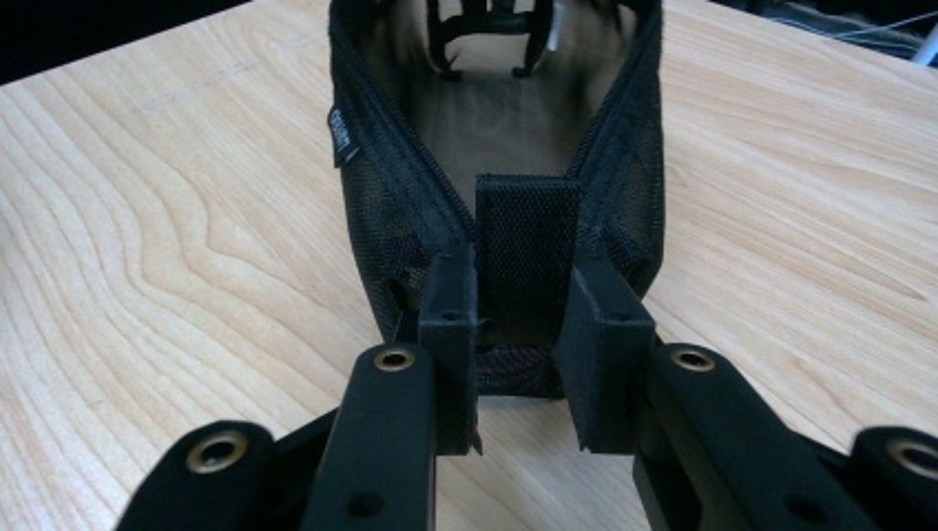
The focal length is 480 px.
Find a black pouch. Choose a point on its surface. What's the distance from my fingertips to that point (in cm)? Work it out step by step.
Where the fingertips would meet: at (506, 293), depth: about 11.2 cm
Black pouch: at (496, 113), depth: about 24.2 cm
Ahead = object depth - fingertip depth = 24.2 - 11.2 = 13.0 cm
Right of the fingertips: about 0.6 cm
Down from the fingertips: about -8.3 cm
Distance = sqrt(ahead^2 + right^2 + down^2) = sqrt(13.0^2 + 0.6^2 + (-8.3)^2) = 15.4 cm
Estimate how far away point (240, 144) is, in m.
0.235
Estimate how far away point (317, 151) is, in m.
0.231
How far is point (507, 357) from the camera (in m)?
0.107
